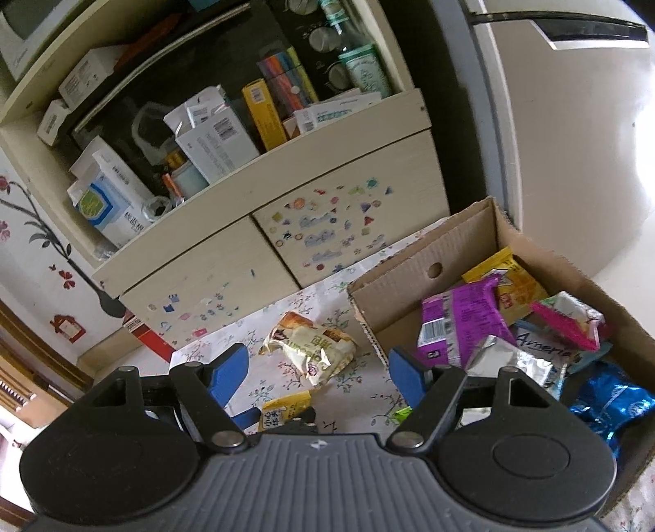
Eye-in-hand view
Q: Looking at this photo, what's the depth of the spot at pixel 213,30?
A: 295 mm
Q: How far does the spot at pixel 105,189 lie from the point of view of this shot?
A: 338 mm
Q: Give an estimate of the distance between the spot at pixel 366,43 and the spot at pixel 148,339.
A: 801 mm
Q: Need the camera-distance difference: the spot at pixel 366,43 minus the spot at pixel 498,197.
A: -98 mm
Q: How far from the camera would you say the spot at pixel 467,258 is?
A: 317 mm
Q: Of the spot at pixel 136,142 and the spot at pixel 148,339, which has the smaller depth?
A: the spot at pixel 136,142
